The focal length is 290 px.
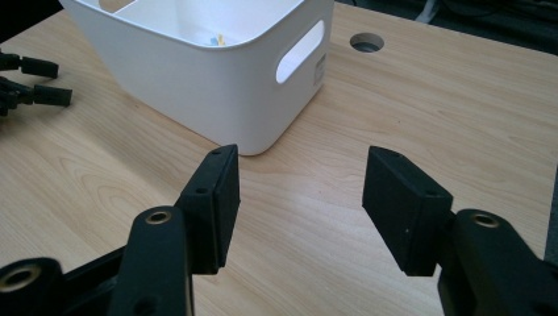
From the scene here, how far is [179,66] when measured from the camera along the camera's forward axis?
236 mm

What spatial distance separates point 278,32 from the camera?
215 mm

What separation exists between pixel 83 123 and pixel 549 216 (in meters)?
0.535

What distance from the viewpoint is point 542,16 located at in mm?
1465

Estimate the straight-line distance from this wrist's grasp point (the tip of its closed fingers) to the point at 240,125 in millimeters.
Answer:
170

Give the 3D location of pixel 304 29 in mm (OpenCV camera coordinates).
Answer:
(23, -112, 250)

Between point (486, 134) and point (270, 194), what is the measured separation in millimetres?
254

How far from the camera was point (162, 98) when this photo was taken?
1.034ft

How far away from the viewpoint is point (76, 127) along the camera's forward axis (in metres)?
0.373

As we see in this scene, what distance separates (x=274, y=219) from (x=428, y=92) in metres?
0.258

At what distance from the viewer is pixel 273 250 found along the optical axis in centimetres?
26.6

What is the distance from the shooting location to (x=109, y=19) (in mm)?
236

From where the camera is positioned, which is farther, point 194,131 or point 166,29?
point 166,29

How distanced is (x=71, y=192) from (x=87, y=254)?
0.082 metres

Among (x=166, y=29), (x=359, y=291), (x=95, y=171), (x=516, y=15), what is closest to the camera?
(x=359, y=291)

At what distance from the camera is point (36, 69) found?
411 millimetres

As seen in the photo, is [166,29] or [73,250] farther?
[166,29]

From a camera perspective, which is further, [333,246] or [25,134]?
[25,134]

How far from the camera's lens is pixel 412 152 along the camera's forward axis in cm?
31.6

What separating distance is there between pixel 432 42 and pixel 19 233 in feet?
1.874

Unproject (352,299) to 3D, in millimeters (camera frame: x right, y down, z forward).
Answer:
(62, 119, 239)

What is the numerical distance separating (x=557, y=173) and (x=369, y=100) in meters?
0.207

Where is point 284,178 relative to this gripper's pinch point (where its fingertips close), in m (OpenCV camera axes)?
(-0.002, 0.016, 0.196)

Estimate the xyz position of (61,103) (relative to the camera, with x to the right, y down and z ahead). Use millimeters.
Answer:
(-292, -73, 382)

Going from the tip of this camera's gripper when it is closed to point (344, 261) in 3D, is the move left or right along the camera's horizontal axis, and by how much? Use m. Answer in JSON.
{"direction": "right", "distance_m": 0.050}

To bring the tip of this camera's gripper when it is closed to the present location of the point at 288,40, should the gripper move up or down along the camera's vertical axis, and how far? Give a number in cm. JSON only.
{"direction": "up", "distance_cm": 10.3}

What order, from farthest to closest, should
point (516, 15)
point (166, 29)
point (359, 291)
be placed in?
point (516, 15)
point (166, 29)
point (359, 291)
